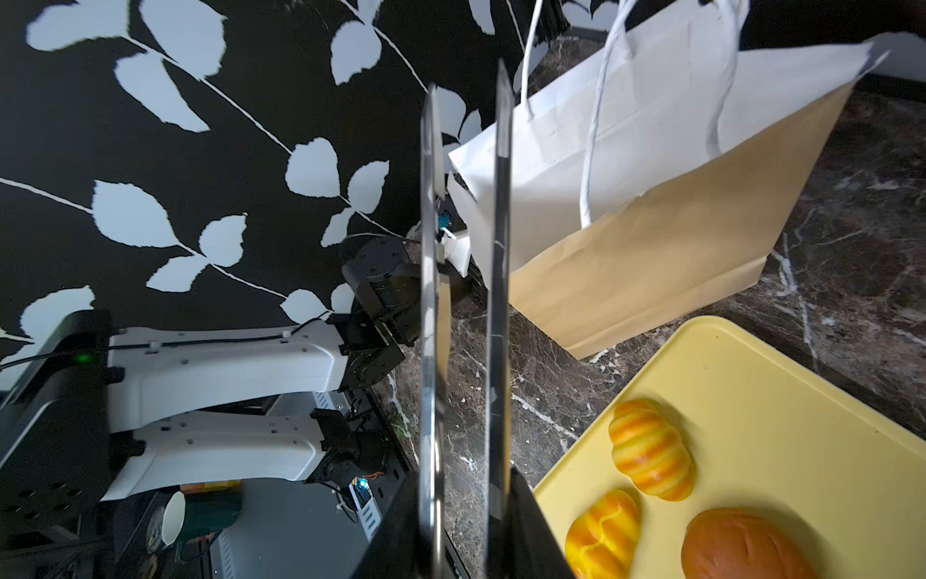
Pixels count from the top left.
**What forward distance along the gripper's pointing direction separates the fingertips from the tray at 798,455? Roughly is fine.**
approximately 6 inches

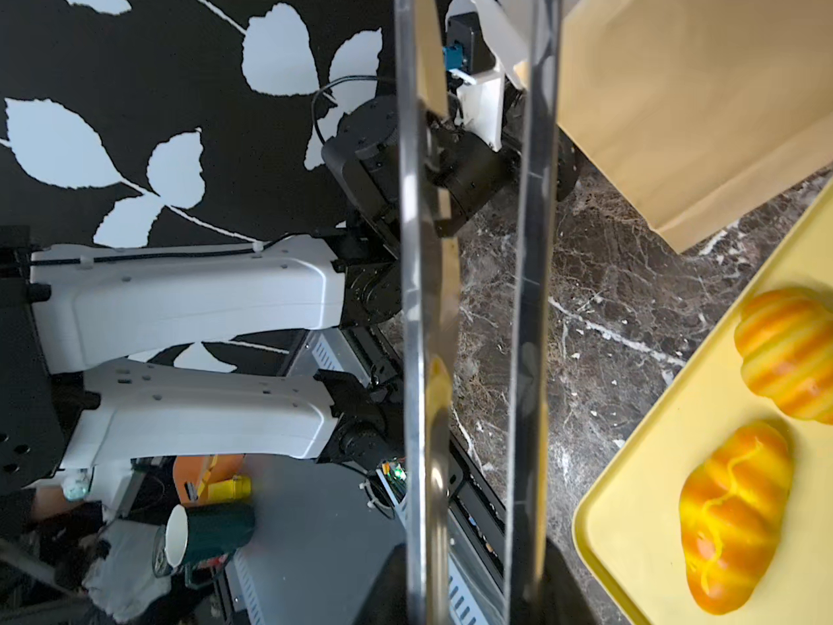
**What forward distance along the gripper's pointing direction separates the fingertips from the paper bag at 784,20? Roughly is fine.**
approximately 7 inches

